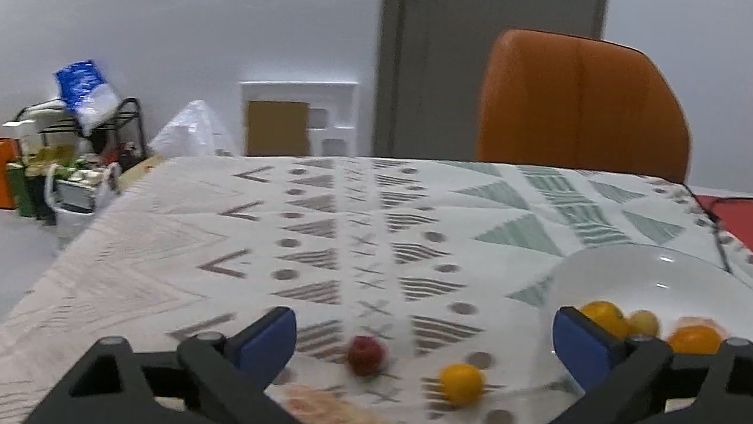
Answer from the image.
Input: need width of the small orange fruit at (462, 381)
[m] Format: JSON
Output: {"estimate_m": 0.025}
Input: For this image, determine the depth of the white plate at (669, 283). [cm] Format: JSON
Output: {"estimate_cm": 32.8}
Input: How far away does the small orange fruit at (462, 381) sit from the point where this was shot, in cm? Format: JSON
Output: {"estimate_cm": 24.1}
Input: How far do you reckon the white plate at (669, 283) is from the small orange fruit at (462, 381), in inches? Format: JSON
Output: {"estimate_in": 8.0}
